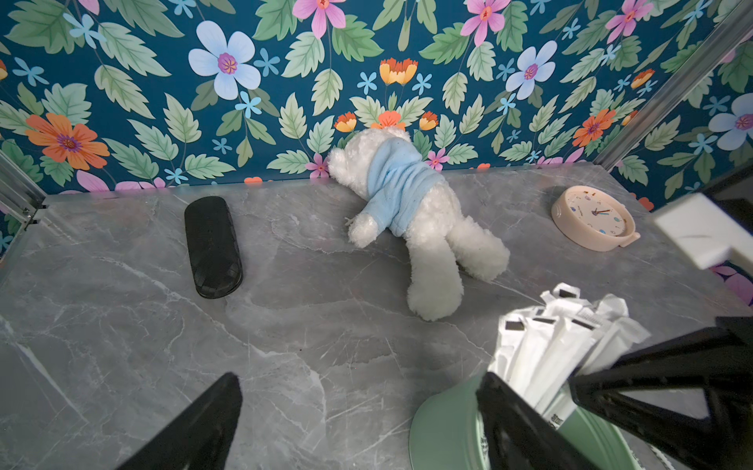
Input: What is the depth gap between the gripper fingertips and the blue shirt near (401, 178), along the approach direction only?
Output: approximately 30.8 centimeters
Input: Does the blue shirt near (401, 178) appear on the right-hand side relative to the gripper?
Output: yes
